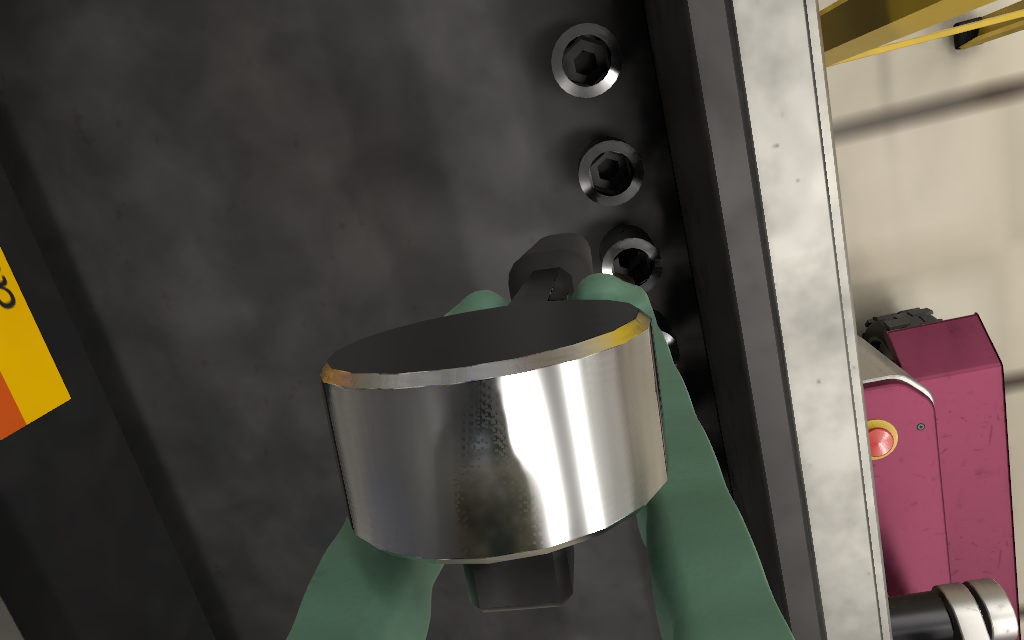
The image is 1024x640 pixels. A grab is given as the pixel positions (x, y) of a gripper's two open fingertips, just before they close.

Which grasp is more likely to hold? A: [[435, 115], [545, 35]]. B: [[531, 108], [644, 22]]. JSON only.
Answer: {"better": "B", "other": "finger_hits_object"}

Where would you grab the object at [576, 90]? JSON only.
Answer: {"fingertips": [[533, 46], [636, 82]]}

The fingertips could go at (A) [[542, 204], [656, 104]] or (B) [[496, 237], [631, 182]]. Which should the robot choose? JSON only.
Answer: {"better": "A", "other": "finger_hits_object"}

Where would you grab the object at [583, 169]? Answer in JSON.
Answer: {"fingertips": [[563, 193], [653, 140]]}

